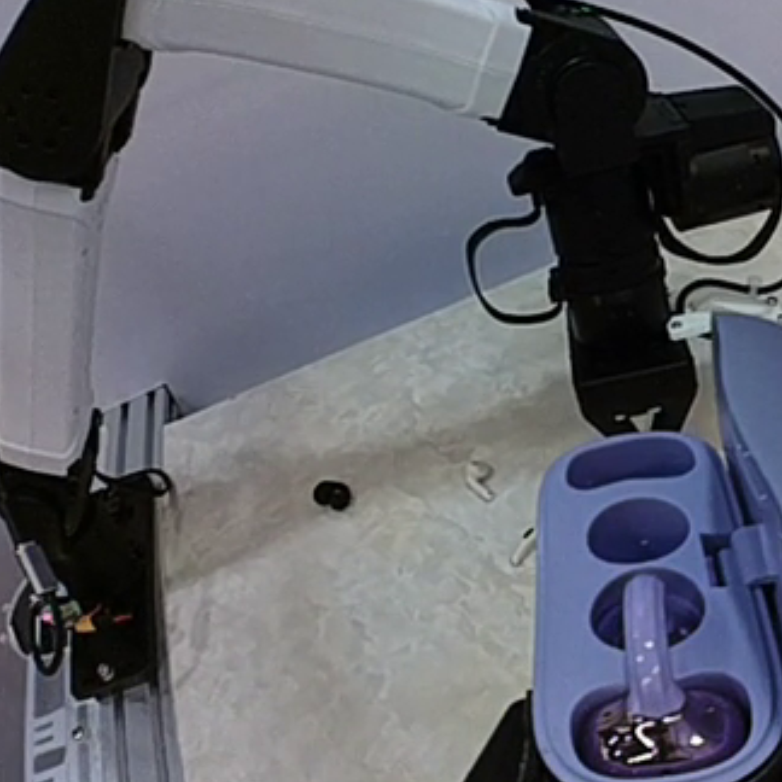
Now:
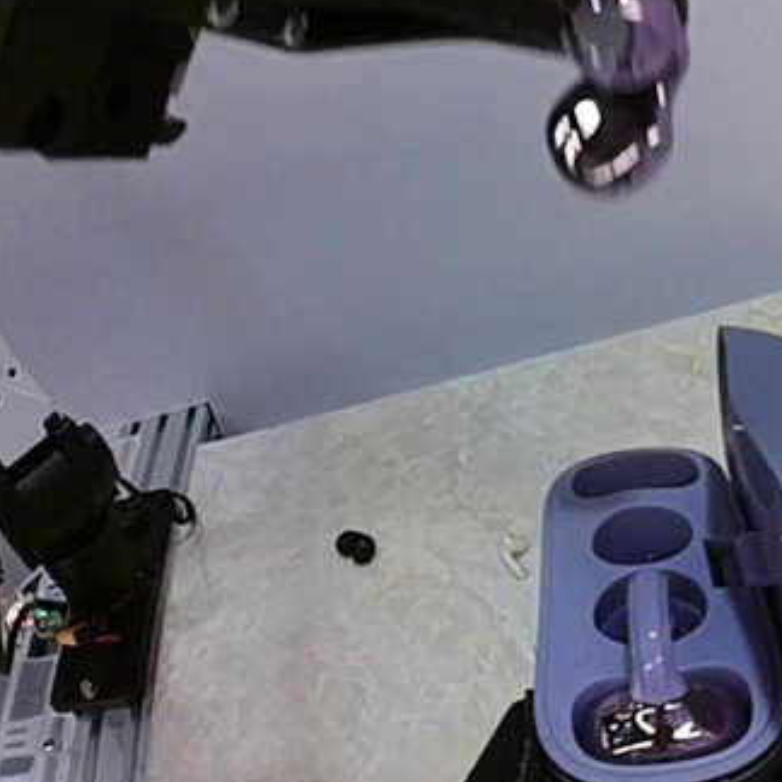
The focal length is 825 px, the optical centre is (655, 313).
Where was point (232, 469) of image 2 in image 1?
[201, 443]
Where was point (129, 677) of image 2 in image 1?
[142, 652]
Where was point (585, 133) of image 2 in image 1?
moved
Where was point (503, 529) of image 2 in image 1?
[465, 458]
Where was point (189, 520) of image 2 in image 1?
[167, 491]
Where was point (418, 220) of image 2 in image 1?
[346, 182]
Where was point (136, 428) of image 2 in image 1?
[100, 418]
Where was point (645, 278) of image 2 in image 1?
hidden
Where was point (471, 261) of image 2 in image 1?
[400, 214]
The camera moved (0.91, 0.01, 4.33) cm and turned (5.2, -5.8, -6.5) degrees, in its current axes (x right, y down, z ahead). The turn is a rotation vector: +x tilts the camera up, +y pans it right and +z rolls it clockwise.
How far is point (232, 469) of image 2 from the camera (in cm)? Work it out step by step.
In image 1: (201, 443)
Lens distortion: too large to triangulate
Estimated depth ≈ 57.9 cm
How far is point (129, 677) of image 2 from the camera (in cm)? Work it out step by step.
In image 1: (142, 652)
Lens distortion: too large to triangulate
Estimated depth ≈ 39.8 cm
